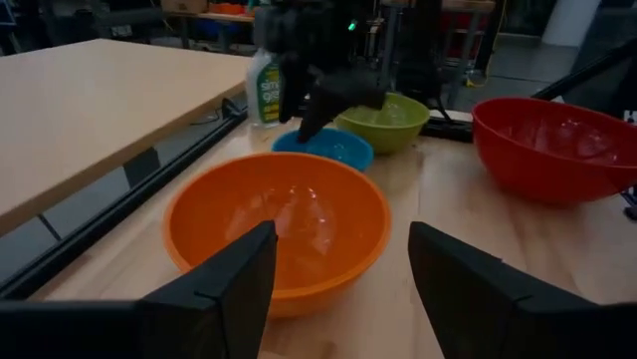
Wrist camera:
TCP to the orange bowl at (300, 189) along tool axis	30.3 centimeters
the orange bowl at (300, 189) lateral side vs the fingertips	left
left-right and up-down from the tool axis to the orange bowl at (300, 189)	3.9 centimeters to the left; 10.0 centimeters down
